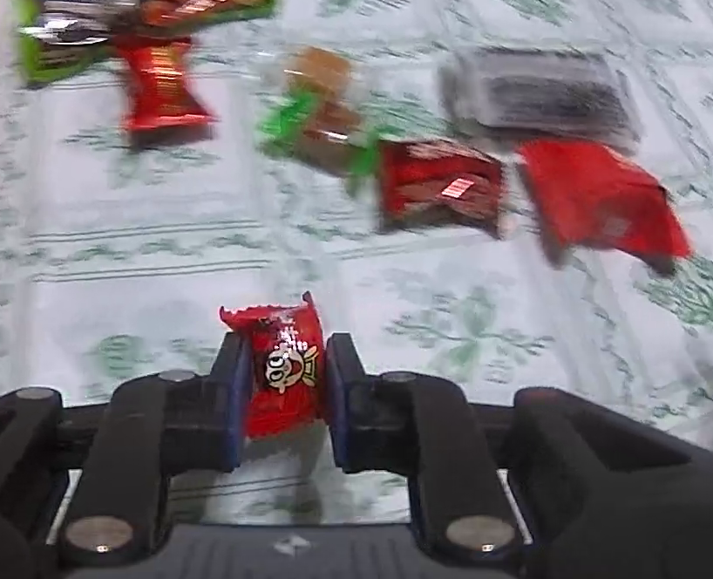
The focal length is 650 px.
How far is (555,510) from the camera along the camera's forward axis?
0.079 meters

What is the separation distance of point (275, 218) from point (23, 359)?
96 mm

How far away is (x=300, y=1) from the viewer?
277 millimetres

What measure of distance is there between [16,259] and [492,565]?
0.605 feet

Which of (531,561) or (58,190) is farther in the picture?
(58,190)

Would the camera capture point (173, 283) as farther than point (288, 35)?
No

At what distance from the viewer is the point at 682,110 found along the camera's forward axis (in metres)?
0.289

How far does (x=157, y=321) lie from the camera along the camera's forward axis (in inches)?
7.62

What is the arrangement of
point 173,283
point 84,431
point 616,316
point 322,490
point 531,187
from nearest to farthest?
point 84,431 → point 322,490 → point 173,283 → point 616,316 → point 531,187

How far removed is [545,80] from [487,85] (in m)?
0.027

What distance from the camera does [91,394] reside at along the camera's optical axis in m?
0.178

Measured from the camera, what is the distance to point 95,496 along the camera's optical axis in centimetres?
6.8

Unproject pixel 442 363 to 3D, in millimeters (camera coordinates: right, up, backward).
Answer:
(27, -24, -205)

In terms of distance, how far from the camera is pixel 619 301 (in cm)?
22.8

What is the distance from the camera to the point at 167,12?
0.784 ft

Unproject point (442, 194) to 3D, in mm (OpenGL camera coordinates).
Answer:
(30, 32, -223)

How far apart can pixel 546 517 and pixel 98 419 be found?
2.57 inches

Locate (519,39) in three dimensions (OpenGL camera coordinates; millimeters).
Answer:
(81, 118, -291)

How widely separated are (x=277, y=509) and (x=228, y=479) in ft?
0.053

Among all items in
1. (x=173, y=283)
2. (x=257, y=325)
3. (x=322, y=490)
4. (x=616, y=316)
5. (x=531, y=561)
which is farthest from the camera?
(x=616, y=316)

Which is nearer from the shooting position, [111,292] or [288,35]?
[111,292]

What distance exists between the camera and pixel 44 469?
0.269 ft

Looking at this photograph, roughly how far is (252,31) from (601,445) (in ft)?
0.769
